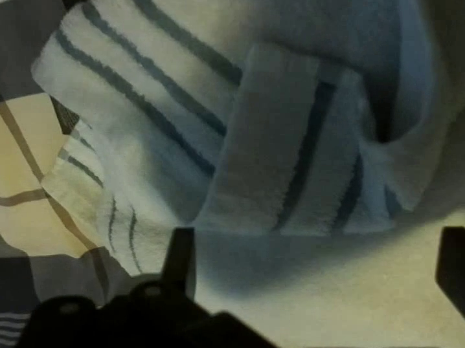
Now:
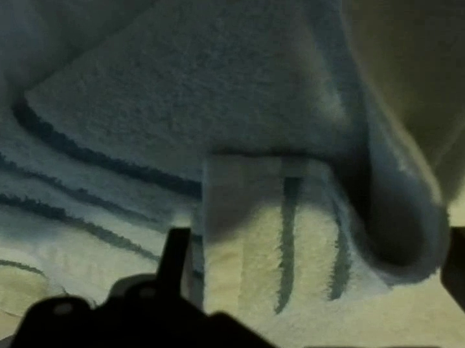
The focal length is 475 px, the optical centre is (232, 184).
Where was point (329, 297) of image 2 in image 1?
[333, 222]
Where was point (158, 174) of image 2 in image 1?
[213, 56]
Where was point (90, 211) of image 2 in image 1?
[152, 87]
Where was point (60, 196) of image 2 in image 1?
[131, 68]
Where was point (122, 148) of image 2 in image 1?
[190, 20]
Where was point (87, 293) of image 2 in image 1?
[127, 188]
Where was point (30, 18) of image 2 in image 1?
out of view
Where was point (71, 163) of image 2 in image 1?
[146, 31]
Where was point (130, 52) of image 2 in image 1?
out of view
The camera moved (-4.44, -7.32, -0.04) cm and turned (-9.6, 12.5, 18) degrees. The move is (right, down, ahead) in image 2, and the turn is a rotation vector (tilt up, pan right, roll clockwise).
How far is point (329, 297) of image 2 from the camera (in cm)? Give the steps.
In image 1: (333, 222)
Lens distortion: small
With the camera's turn undone = (333, 222) rotated by (9.6, -12.5, -18) degrees = (224, 127)
Parallax in y = 127 - 297 = -170 px
Pixels from centre = 127 - 184 = -57 px
Depth = (focal length · move down - pixels from centre · move ahead) / parallax = (475 · (-7.32) - (-57) · (-0.04)) / (-170) = (-3477 - 2.28) / (-170) = -3479.28 / (-170) = 20.5 cm
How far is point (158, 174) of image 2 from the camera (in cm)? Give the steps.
In image 1: (213, 56)
Lens distortion: small
With the camera's turn undone = (213, 56) rotated by (9.6, -12.5, -18) degrees = (47, -10)
Parallax in y = -10 - 174 = -184 px
Pixels from centre = -10 - 184 = -194 px
Depth = (focal length · move down - pixels from centre · move ahead) / parallax = (475 · (-7.32) - (-194) · (-0.04)) / (-184) = (-3477 - 7.76) / (-184) = -3484.76 / (-184) = 18.9 cm
